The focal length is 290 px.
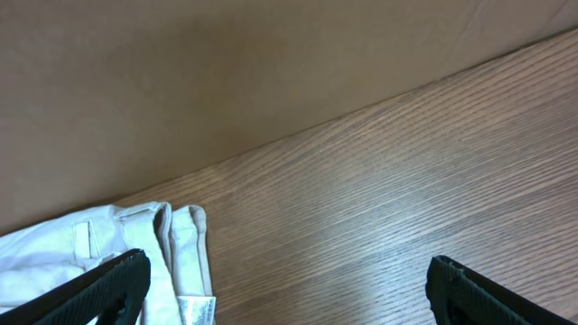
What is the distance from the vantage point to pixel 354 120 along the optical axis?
1.193ft

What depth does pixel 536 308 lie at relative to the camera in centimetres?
6.2

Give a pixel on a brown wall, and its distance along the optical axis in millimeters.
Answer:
(226, 62), 220 millimeters

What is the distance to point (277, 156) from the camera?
1.188ft

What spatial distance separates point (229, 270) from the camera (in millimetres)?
320

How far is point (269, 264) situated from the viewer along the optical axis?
315 millimetres

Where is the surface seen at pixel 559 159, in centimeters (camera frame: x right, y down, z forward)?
(28.8, -0.4, 31.0)

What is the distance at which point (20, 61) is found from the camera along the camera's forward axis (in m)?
0.165

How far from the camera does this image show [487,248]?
0.289m

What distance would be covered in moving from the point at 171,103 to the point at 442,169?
287 millimetres

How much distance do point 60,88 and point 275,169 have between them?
22.1 centimetres

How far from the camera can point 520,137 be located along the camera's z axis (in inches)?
12.79

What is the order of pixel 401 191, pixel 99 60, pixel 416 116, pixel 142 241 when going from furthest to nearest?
pixel 416 116 > pixel 401 191 > pixel 142 241 > pixel 99 60

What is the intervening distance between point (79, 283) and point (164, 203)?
0.253m

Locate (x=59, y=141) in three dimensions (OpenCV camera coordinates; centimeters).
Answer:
(-18.5, -1.8, 23.2)

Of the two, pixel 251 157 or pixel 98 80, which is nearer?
pixel 98 80

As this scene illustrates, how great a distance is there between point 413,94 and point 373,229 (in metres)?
0.178

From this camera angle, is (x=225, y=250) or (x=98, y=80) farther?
(x=225, y=250)
